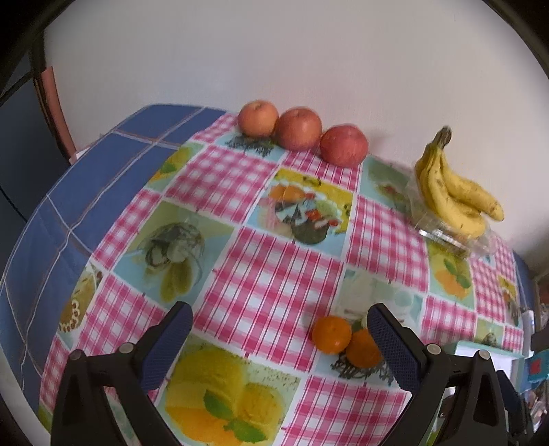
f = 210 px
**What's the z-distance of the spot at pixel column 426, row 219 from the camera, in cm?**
23.7 centimetres

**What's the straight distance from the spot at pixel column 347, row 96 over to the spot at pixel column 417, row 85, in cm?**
13.1 centimetres

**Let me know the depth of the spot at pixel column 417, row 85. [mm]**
216 millimetres

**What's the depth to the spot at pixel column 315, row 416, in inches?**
5.7 inches

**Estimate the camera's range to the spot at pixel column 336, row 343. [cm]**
16.1 centimetres

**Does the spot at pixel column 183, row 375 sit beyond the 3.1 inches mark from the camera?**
yes

